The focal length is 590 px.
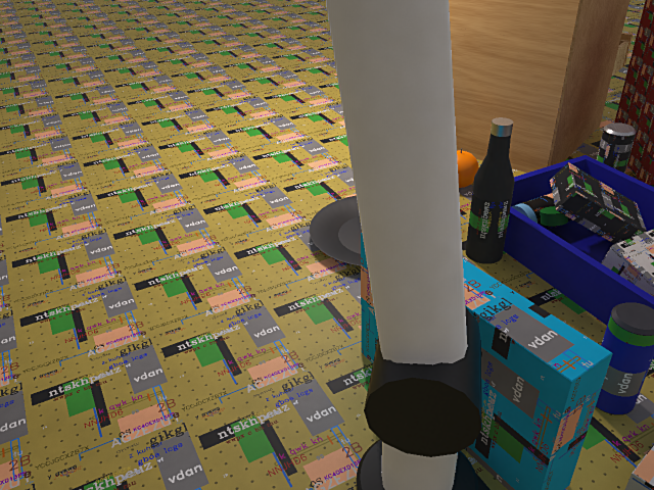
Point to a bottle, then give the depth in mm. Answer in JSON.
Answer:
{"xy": [492, 197], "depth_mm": 886}

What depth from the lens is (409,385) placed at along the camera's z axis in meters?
0.454

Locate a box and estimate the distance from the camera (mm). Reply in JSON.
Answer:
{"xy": [596, 205], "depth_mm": 906}

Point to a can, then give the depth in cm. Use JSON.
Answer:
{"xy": [627, 356], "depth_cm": 64.2}

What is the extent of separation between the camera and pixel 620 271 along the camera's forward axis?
84.2 centimetres

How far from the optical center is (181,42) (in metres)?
2.127

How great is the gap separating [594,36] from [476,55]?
0.715 ft

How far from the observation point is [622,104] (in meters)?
1.248

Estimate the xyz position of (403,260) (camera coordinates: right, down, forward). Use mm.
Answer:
(53, 11, 409)

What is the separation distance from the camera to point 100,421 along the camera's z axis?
0.714 meters

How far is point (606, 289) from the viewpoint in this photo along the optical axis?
0.806m

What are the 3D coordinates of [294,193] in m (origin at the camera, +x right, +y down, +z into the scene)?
(-0.064, -0.102, 1.169)

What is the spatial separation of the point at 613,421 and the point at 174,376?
54.1 cm

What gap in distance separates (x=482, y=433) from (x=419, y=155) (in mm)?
376

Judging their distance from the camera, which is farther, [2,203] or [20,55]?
[20,55]

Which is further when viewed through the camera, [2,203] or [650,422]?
[2,203]

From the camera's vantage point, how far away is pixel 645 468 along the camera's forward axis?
596 millimetres

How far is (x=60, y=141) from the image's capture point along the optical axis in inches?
55.94

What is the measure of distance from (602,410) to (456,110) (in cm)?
73.0

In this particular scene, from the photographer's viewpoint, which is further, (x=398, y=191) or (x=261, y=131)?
(x=261, y=131)

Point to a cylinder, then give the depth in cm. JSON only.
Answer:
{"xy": [552, 216], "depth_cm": 94.0}
